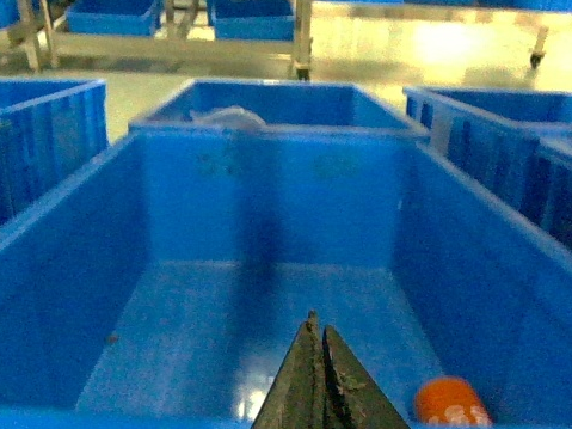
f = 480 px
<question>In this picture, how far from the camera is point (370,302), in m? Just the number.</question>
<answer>0.52</answer>
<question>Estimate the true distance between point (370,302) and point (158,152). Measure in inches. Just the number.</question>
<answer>11</answer>
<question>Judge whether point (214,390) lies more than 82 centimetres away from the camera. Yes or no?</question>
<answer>no</answer>
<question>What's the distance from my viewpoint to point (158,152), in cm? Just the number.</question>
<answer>52</answer>
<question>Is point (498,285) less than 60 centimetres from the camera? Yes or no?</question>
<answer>yes</answer>
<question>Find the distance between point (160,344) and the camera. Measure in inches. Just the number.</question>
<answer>17</answer>
